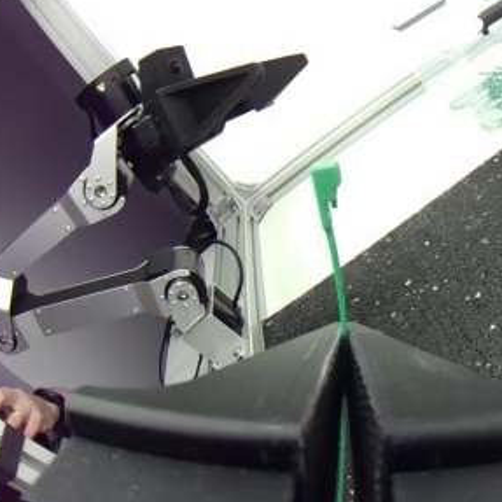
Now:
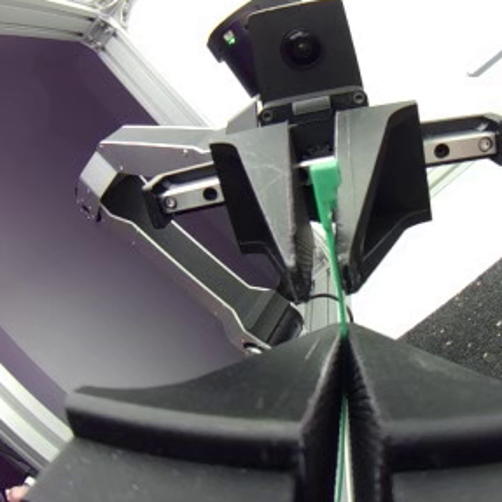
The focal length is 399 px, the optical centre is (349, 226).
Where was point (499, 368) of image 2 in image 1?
[407, 328]
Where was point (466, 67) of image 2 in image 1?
[392, 19]
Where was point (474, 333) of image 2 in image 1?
[383, 291]
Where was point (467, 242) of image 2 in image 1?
[379, 195]
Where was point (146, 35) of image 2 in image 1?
out of view
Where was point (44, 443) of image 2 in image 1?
out of view
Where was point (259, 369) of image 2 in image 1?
on the gripper
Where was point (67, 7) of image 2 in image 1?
out of view
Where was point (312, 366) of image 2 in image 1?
on the gripper
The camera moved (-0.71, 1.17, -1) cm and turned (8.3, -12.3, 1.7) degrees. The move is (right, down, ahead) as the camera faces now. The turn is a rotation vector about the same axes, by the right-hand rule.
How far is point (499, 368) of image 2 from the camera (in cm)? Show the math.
In image 1: (407, 328)
Lens distortion: too large to triangulate
Depth by eye: about 33.9 cm
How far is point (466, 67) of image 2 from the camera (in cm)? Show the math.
In image 1: (392, 19)
Lens distortion: too large to triangulate
Depth by eye: about 75.8 cm
